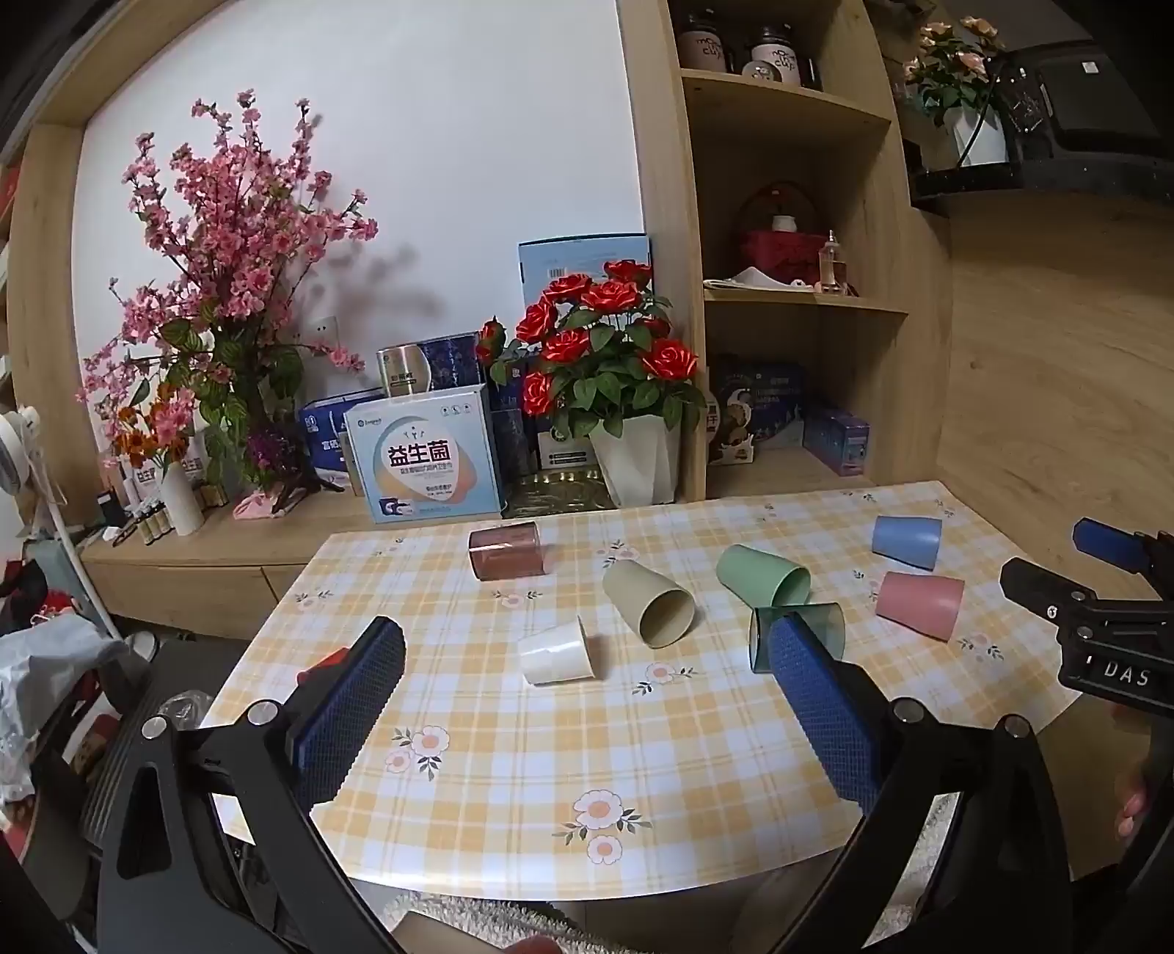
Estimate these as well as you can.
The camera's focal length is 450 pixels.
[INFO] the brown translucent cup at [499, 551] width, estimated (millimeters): 98
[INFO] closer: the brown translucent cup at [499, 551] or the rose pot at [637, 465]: brown translucent cup
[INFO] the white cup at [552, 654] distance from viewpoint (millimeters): 411
